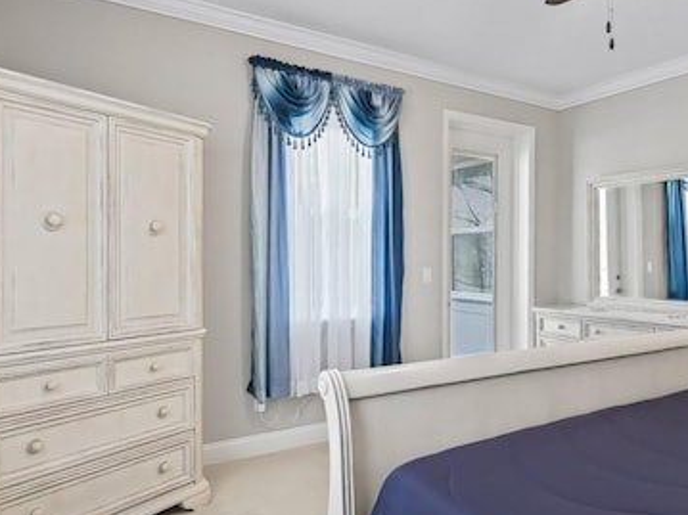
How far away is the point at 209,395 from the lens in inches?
136

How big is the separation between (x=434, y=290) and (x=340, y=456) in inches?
113

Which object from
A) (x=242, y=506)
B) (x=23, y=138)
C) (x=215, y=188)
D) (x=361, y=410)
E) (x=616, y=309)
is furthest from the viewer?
(x=616, y=309)

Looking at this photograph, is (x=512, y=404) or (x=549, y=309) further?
(x=549, y=309)

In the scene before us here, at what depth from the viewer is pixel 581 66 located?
3.97 meters

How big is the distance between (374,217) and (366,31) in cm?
119

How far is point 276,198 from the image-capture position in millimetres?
3570

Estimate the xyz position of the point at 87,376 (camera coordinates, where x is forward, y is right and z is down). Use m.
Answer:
(2.52, -1.02, 0.49)

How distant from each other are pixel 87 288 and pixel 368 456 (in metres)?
1.54

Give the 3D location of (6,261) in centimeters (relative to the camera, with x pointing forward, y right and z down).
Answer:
(231, -121, 2)

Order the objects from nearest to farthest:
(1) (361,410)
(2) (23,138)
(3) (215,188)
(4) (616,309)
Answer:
(1) (361,410) < (2) (23,138) < (3) (215,188) < (4) (616,309)

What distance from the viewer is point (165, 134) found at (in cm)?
282

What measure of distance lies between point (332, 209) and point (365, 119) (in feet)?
2.14

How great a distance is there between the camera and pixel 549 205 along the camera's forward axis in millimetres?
4798

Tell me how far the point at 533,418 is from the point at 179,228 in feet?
6.16

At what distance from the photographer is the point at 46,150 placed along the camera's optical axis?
2420mm

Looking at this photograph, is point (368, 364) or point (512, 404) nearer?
point (512, 404)

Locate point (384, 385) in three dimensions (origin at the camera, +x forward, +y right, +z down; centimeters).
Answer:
(155, 12, 35)

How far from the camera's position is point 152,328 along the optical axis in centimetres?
274

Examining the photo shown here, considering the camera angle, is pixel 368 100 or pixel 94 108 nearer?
pixel 94 108

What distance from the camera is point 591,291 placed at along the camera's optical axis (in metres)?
4.45

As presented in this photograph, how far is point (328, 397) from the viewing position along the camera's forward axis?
4.96 feet

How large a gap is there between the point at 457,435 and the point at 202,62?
8.84 ft
